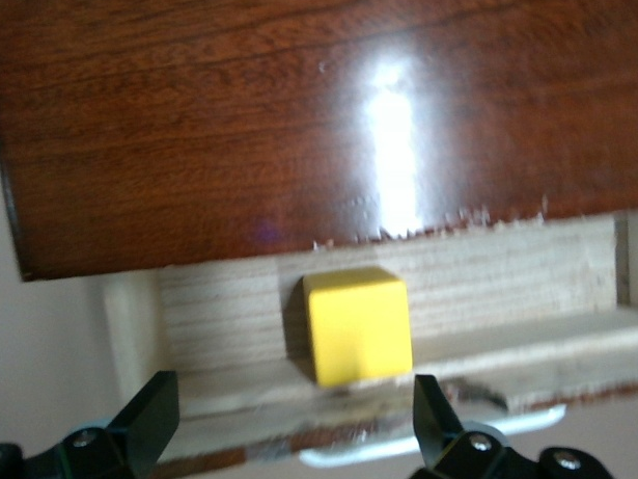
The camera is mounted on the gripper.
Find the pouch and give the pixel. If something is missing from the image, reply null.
null

Do you have the block in sight? Write 1 for yes and 0 for no.
1

